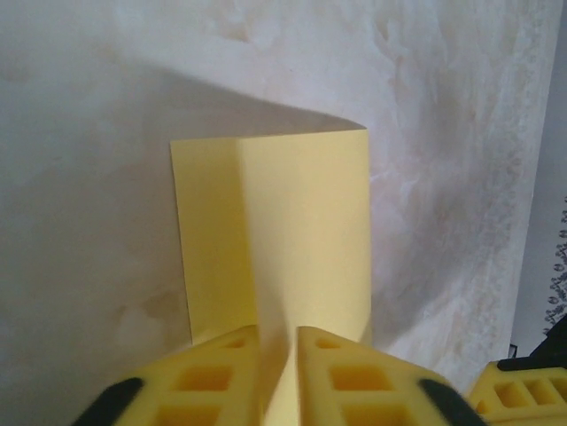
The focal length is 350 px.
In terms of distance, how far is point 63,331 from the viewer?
0.242 feet

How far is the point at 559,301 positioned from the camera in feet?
1.955

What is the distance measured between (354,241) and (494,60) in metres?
0.247

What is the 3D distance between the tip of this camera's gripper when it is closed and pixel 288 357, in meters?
0.018

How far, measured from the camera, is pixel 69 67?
0.068 meters

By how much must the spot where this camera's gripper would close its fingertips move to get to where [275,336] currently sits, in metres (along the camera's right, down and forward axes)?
(-0.001, 0.001, 0.009)

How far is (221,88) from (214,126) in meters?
0.011

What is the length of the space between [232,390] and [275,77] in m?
0.088

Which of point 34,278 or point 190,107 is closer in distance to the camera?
point 34,278

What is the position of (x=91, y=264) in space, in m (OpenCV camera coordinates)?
(-0.041, 0.011, 0.076)

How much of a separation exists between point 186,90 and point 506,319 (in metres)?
0.593

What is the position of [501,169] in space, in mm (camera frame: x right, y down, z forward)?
(234, -48, 360)

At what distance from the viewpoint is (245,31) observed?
0.323 ft

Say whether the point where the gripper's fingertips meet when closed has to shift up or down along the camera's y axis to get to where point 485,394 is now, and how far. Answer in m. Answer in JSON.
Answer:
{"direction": "down", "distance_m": 0.042}

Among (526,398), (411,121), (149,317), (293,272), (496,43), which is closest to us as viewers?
(149,317)

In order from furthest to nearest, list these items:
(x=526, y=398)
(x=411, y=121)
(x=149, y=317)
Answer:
(x=411, y=121) > (x=526, y=398) > (x=149, y=317)

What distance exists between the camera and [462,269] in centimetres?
29.8

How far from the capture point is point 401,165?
0.184 m

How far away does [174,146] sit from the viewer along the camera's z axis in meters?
0.087

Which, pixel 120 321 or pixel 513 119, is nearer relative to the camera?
pixel 120 321

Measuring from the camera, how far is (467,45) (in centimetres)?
23.4

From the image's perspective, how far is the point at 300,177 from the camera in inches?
4.45

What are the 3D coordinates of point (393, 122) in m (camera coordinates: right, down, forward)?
(0.057, -0.046, 0.171)

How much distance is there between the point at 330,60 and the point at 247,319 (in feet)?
0.314

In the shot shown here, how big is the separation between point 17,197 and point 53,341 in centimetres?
3.1

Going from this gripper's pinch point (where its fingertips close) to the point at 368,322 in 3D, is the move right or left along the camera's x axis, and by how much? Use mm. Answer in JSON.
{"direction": "right", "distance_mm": 44}

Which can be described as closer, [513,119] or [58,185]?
[58,185]
